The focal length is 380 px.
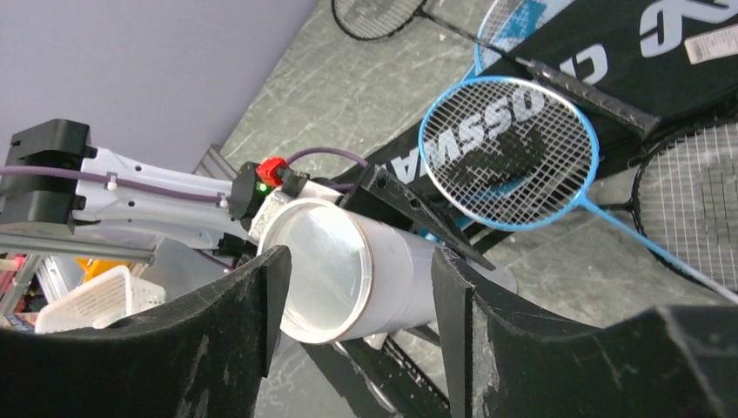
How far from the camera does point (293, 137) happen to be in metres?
0.753

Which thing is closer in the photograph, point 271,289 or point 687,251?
point 271,289

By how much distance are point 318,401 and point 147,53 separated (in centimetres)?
66.5

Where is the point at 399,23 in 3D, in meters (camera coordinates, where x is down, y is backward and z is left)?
(-0.338, -0.691, -0.043)

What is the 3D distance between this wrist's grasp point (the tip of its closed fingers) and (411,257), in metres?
0.064

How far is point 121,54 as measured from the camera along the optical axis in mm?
641

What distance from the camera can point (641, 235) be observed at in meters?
0.433

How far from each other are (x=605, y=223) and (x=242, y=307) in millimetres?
490

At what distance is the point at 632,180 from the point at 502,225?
0.545 feet

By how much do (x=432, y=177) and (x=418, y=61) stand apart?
0.236 m

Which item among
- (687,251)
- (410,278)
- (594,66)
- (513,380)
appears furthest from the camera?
(594,66)

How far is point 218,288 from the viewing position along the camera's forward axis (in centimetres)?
10.0

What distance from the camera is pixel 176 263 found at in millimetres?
826

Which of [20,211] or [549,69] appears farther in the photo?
[549,69]

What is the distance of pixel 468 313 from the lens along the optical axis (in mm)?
92

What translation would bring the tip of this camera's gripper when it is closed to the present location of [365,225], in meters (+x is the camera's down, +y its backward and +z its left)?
(-0.010, -0.032, -0.001)

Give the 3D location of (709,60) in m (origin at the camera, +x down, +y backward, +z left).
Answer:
(-0.170, -0.433, -0.387)

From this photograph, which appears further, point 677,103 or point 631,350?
point 677,103

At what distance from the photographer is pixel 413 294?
0.671 ft

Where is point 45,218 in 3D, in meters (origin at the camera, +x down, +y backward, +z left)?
(0.009, -0.305, 0.270)

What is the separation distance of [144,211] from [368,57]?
0.499 meters

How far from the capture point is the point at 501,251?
1.705 feet

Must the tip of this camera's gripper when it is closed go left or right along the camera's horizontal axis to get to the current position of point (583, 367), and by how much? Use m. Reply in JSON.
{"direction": "right", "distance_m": 0.033}

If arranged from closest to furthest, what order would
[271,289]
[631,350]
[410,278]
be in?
[631,350] < [271,289] < [410,278]

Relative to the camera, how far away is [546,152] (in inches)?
19.33

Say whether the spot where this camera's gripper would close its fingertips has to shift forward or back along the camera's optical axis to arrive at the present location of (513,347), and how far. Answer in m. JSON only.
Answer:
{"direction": "back", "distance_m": 0.086}

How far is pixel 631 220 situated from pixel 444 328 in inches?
17.33
